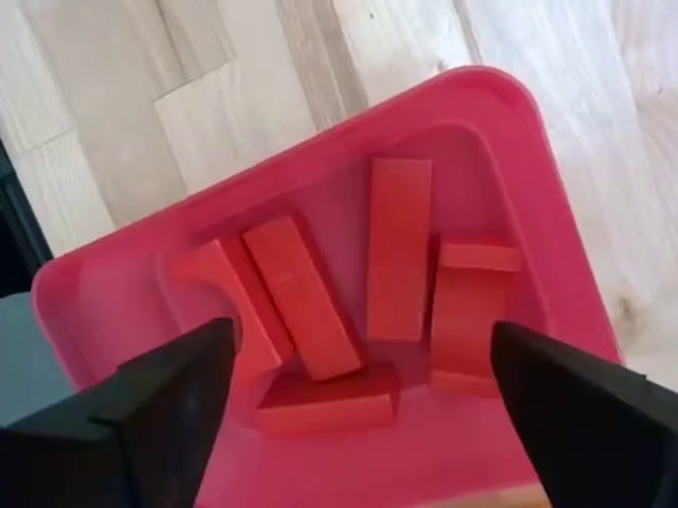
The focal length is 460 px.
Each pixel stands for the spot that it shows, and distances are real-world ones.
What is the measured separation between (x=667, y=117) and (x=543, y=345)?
5.42 inches

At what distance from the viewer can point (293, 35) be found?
0.631 ft

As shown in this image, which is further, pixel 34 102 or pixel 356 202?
pixel 34 102

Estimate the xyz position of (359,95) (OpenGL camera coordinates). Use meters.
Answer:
(0.008, 0.067, -0.193)

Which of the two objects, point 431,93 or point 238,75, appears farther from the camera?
point 238,75

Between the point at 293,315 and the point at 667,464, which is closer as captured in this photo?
the point at 667,464

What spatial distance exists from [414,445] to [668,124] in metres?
0.172

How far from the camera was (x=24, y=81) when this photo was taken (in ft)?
0.723

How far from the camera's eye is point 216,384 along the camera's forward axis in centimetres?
8.7

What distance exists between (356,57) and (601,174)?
0.109 m

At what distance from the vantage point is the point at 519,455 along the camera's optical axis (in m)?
0.210

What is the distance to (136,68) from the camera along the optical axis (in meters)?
0.208

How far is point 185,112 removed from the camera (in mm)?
209

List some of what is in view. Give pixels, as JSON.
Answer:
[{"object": "red tray", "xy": [536, 168]}]

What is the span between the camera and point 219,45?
19.9 cm

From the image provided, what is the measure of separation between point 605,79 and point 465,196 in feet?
0.218

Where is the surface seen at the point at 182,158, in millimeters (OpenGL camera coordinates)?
(-74, 45, -214)

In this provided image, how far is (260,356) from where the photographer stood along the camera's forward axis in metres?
0.194
